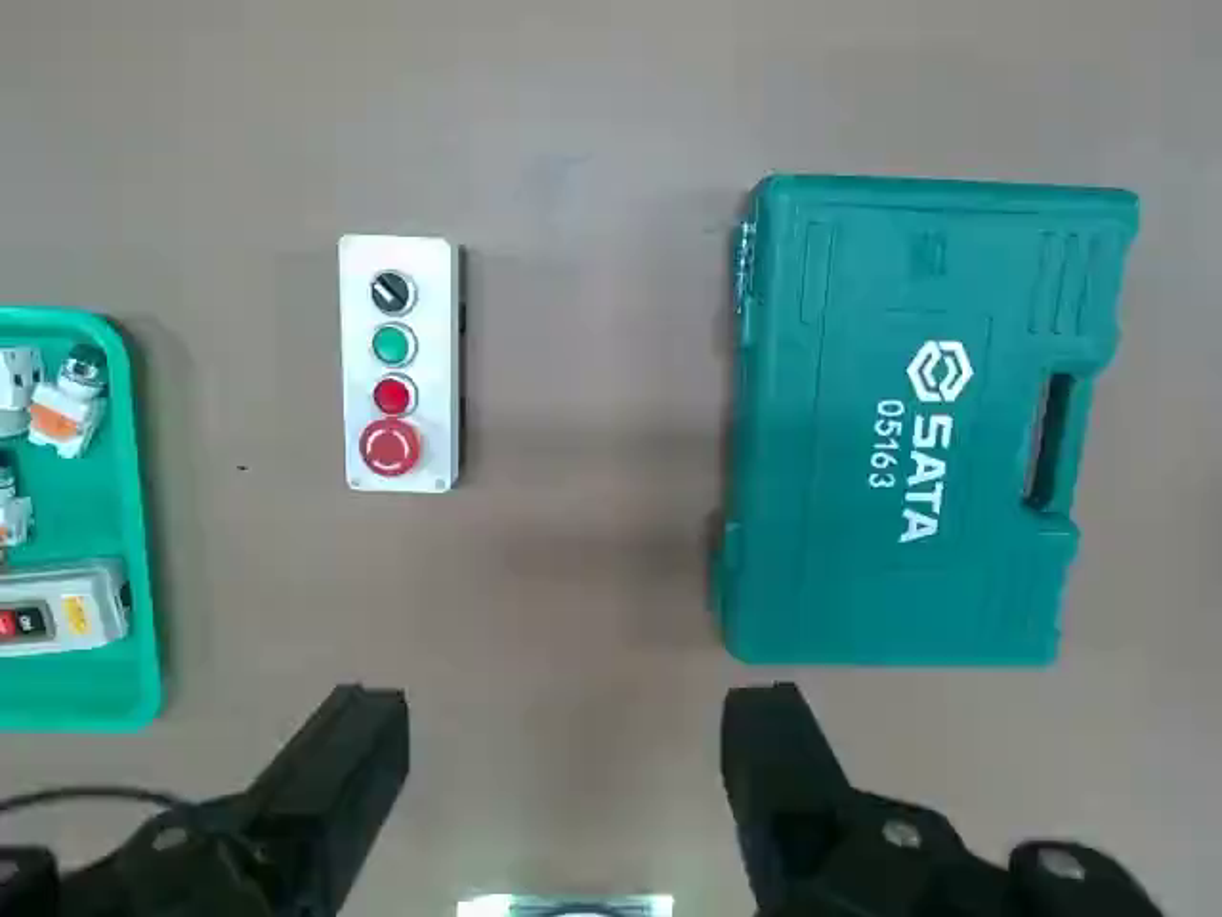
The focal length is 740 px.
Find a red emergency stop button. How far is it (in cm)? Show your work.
Location: (388, 440)
Edge pixels: (359, 447), (419, 447)
Apparent size = 419 - 359 = 60 px
Real size ≈ 3.8 cm
Depth = focal length · real size / apparent size = 740 · 3.8 / 60 = 46.9 cm
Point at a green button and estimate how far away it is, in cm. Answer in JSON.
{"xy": [392, 344], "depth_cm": 47.9}
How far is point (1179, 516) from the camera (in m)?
0.599
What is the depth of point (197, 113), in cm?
50.9
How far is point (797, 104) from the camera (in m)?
0.518
